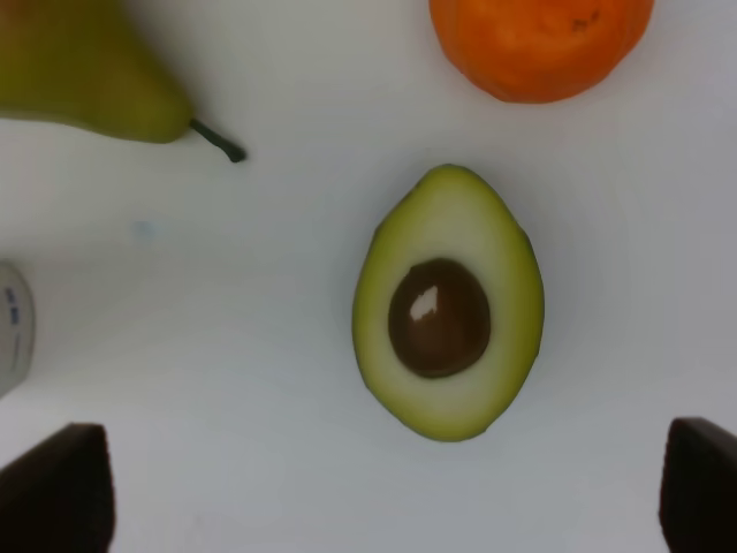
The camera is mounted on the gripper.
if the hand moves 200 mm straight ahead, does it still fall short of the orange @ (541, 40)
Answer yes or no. no
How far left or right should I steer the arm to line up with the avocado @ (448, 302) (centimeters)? 2.2 to the right
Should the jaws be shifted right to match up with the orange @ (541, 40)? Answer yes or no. yes
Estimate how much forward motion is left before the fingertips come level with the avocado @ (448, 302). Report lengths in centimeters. 10.8
